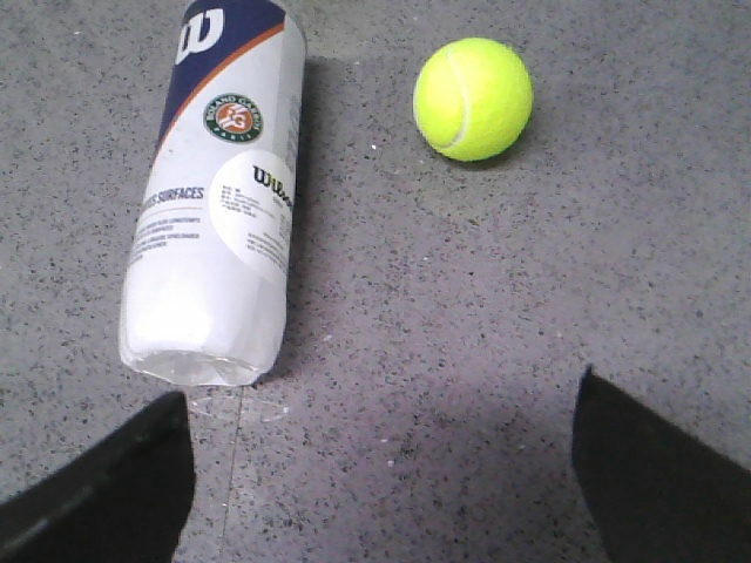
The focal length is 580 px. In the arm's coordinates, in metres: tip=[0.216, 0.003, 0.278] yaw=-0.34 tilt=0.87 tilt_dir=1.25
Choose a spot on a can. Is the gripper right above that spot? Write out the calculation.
Can: at (204, 290)
Where the gripper would land: (394, 522)
Error right in the picture ≈ -0.077 m
Error up in the picture ≈ 0.083 m
Picture right, in the arm's axes = (cos(yaw), sin(yaw)) = (cos(-0.34), sin(-0.34)) = (0.943, -0.333)
Picture up, in the arm's axes = (-sin(yaw), cos(yaw)) = (0.333, 0.943)
Move = error right · picture right + error up · picture up = -0.077 · (0.943, -0.333) + 0.083 · (0.333, 0.943) = (-0.045, 0.104) m
New position = tip + move = (0.216, 0.003) + (-0.045, 0.104) = (0.171, 0.107) m
Length of the move = √((-0.045)² + 0.104²) = 0.113 m
Lined up (within 0.02 m)? 0.113 ≥ 0.02, so no
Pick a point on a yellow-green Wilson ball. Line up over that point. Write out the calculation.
Yellow-green Wilson ball: at (473, 88)
Where the gripper would land: (394, 522)
Error right in the picture ≈ 0.048 m
Error up in the picture ≈ 0.203 m
Picture right, in the arm's axes = (cos(yaw), sin(yaw)) = (cos(-0.34), sin(-0.34)) = (0.943, -0.333)
Picture up, in the arm's axes = (-sin(yaw), cos(yaw)) = (0.333, 0.943)
Move = error right · picture right + error up · picture up = 0.048 · (0.943, -0.333) + 0.203 · (0.333, 0.943) = (0.113, 0.175) m
New position = tip + move = (0.216, 0.003) + (0.113, 0.175) = (0.329, 0.178) m
Length of the move = √(0.113² + 0.175²) = 0.208 m
Lined up before the move (within 0.02 m)? 0.208 ≥ 0.02, so no
